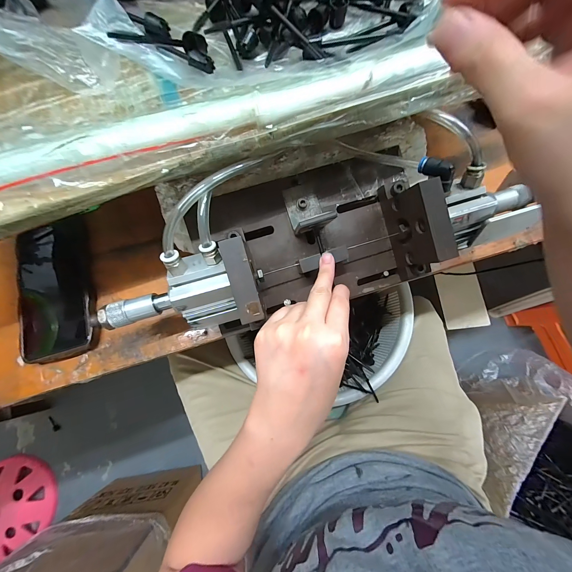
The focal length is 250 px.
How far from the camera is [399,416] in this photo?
1.274 ft

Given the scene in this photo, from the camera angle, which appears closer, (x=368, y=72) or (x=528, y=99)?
(x=528, y=99)

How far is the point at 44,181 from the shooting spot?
17.7 cm

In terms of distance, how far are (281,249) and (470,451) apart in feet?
1.35

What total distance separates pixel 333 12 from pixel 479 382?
75.9cm

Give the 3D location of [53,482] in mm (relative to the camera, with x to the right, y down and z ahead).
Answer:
(-825, 696, 885)

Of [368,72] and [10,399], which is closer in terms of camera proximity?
[368,72]

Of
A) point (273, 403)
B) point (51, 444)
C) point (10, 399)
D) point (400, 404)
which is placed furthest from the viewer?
point (51, 444)

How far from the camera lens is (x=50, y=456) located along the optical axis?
90.1 cm

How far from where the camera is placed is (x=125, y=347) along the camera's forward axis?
291 mm

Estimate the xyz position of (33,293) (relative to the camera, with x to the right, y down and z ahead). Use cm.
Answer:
(-39.5, 1.2, 39.0)

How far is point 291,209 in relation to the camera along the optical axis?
0.27 metres

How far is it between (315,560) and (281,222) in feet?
0.99

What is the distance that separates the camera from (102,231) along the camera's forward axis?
323mm

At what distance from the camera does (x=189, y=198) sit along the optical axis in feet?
0.62

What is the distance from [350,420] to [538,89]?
429 mm

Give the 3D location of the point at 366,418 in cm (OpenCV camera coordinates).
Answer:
(13.0, 21.4, 40.2)

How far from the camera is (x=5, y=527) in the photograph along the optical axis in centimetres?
82.9

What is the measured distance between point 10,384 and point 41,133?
27.0 cm

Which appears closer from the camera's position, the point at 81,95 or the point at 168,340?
the point at 81,95

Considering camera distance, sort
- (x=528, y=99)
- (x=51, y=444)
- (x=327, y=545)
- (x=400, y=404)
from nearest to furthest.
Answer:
(x=528, y=99) < (x=327, y=545) < (x=400, y=404) < (x=51, y=444)

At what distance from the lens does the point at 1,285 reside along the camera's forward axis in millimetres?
305

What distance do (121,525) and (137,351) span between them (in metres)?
0.59
